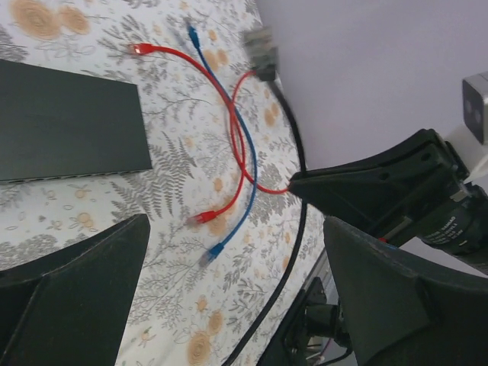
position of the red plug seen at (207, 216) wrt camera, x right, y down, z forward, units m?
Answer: (-0.042, 0.043, 0.414)
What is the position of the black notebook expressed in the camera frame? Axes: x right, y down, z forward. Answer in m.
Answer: (-0.155, -0.056, 0.275)
